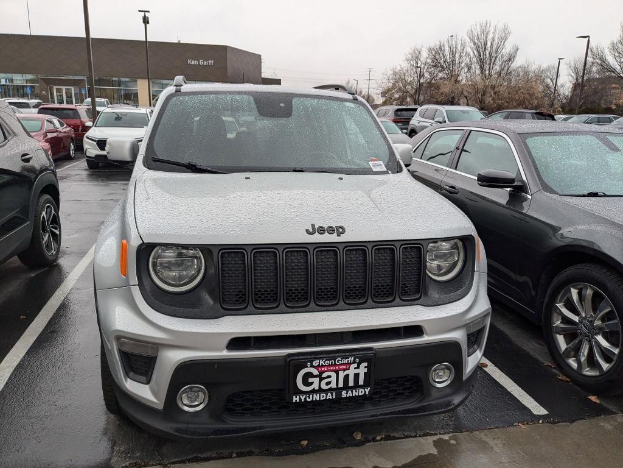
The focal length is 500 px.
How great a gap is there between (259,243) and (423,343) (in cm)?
89

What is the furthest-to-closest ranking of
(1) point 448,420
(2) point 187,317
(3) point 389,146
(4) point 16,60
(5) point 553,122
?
(4) point 16,60 → (5) point 553,122 → (3) point 389,146 → (1) point 448,420 → (2) point 187,317

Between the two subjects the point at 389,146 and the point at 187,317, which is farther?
the point at 389,146

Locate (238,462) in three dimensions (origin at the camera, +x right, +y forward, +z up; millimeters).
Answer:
(-379, 2592, -1182)

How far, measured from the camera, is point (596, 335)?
322cm

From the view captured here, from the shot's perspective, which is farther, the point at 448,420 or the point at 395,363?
the point at 448,420

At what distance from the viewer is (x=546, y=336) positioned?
11.9ft

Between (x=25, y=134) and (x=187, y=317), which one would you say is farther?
(x=25, y=134)

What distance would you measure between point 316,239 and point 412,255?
0.50 m

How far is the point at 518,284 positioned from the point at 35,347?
3.74 meters

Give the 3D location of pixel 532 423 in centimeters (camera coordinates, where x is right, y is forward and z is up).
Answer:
(133, 302, -114)

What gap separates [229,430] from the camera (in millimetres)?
2230

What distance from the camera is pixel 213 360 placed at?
6.95ft

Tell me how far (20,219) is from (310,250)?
3.73 metres

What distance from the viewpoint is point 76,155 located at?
61.1 feet

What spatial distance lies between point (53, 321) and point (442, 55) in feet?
174

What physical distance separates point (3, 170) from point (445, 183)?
414 centimetres

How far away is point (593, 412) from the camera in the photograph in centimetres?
314

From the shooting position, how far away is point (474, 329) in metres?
2.50

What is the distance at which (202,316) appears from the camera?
2184mm

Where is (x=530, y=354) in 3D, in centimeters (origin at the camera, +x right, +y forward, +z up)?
(170, 390, -93)

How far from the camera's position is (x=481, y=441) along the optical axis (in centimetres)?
284

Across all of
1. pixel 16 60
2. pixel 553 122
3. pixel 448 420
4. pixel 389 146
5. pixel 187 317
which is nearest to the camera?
pixel 187 317
